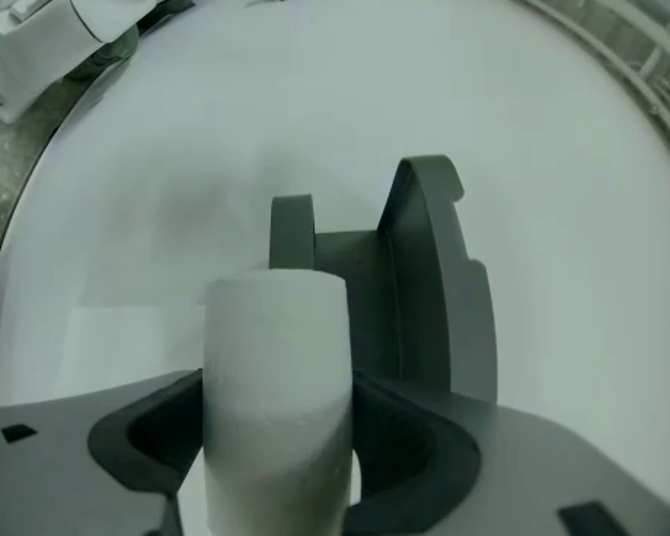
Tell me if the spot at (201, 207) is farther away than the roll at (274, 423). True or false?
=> True
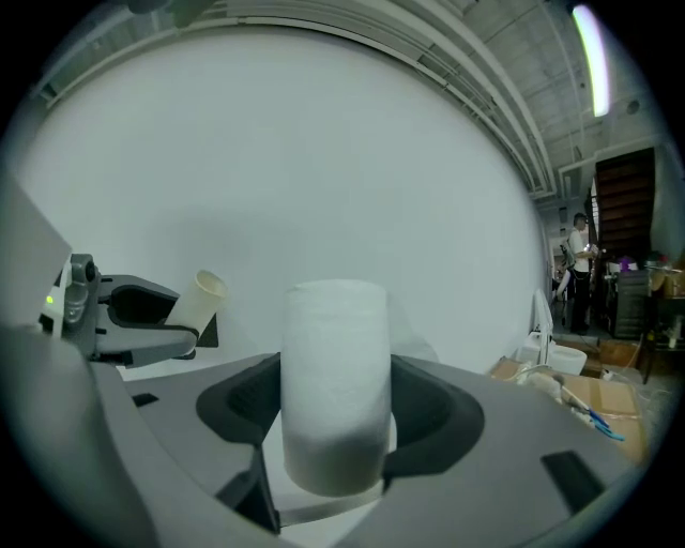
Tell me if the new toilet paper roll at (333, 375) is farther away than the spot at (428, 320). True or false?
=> False
